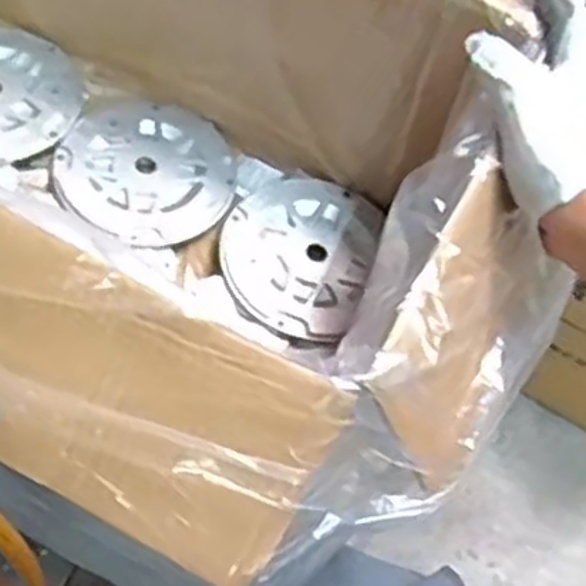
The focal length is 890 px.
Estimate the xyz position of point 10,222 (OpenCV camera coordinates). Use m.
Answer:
(-0.139, -0.035, 0.434)

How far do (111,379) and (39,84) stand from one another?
0.362 metres

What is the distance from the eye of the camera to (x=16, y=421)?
43.6cm

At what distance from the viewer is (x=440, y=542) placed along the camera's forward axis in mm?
1284

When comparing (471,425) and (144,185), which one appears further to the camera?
(144,185)

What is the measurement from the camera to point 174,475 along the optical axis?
1.374 ft

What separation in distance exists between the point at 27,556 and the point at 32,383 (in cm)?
8.8

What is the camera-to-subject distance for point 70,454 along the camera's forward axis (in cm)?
43.3

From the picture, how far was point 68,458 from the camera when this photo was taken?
0.433 meters

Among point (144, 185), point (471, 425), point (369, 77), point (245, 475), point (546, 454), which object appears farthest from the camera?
point (546, 454)

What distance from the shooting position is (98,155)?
68.6cm

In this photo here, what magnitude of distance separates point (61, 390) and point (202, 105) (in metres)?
0.352

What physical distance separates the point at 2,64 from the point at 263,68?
216mm

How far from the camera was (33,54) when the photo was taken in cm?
71.7

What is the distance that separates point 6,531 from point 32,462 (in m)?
0.070

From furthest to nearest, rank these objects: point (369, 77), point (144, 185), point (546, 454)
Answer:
point (546, 454), point (144, 185), point (369, 77)

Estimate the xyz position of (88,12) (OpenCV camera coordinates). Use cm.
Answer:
(-15.9, -21.4, 70.3)

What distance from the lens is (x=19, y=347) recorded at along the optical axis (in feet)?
1.414

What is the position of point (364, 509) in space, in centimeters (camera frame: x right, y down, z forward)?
(3.6, 10.9, 44.1)

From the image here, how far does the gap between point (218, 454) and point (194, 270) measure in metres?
0.269

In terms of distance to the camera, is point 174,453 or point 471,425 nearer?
point 174,453

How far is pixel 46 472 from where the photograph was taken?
1.447 ft

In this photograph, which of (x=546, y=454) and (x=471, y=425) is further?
(x=546, y=454)
